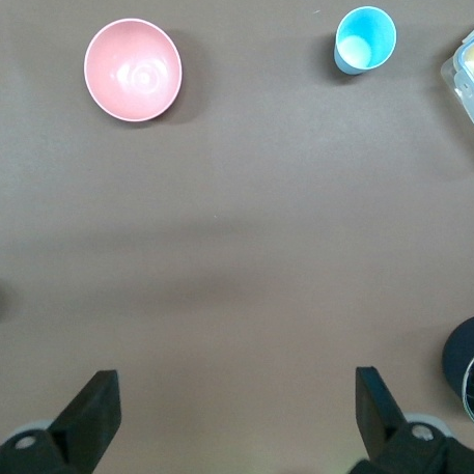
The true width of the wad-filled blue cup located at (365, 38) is 84 millimetres.
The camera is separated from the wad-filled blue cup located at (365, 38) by 571 millimetres.
